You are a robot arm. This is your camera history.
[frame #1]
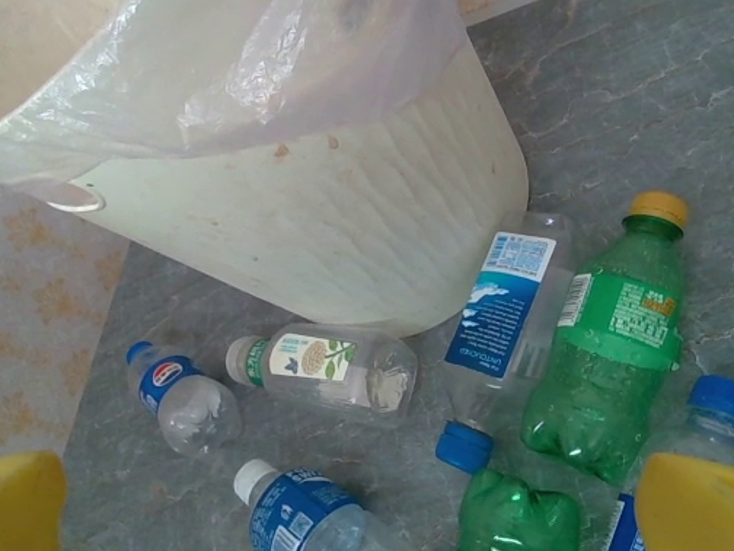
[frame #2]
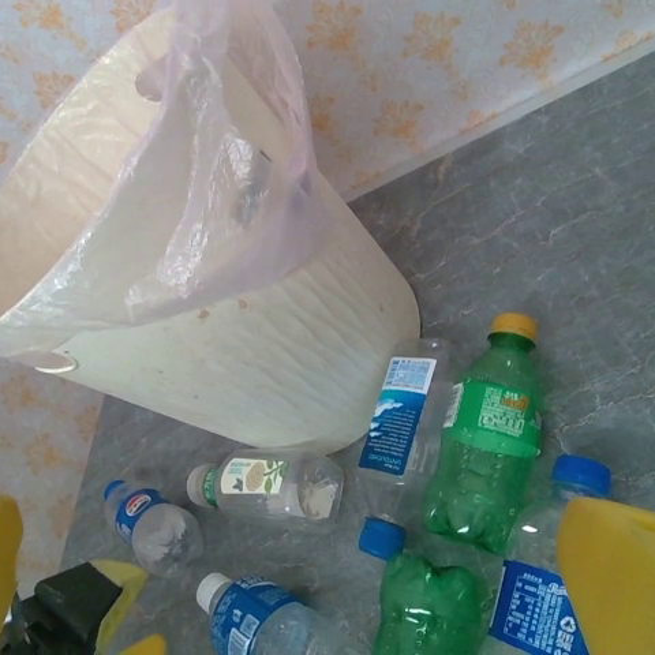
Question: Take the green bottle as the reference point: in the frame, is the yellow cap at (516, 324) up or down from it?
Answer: up

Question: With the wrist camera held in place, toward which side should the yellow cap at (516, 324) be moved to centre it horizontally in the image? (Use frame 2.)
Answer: left

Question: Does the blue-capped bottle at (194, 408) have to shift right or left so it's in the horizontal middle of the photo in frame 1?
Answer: right

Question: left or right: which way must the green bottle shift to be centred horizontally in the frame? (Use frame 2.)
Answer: left

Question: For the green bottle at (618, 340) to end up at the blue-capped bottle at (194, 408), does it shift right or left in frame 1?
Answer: left

